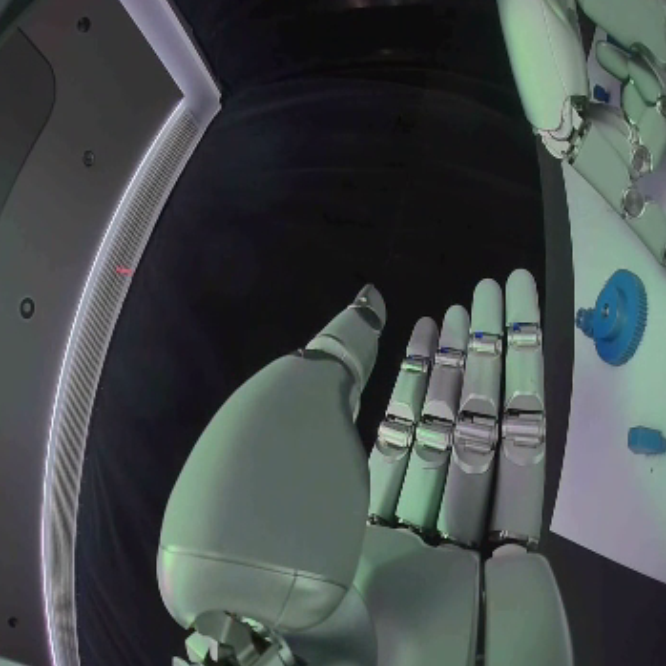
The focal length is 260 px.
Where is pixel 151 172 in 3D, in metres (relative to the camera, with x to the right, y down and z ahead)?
(-0.932, -0.692, 1.085)

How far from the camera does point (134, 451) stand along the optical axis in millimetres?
779

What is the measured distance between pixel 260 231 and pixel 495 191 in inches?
29.75

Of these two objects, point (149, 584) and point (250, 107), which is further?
point (250, 107)

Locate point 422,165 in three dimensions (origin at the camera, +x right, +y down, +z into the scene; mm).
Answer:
(279, -437, 748)

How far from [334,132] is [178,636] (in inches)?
60.22

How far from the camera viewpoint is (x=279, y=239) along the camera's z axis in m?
0.82

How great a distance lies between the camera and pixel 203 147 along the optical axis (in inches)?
47.72

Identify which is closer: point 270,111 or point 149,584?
point 149,584

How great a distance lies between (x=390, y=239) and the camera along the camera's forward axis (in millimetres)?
700

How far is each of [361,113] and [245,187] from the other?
51.2 cm

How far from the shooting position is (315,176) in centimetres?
86.0

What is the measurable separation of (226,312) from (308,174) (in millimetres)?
475

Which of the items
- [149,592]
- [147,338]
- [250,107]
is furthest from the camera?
[250,107]

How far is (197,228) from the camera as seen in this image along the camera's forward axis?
993mm

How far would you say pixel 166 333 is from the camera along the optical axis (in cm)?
87.8

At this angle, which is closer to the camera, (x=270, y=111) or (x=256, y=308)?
(x=256, y=308)

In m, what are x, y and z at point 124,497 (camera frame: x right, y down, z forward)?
(-0.823, 0.480, 0.736)

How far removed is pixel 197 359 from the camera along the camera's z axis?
793mm

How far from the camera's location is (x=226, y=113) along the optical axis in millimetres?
1263

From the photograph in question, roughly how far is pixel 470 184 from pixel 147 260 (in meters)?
1.36

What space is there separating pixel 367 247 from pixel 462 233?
0.27m

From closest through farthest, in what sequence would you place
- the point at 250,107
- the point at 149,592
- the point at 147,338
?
the point at 149,592
the point at 147,338
the point at 250,107
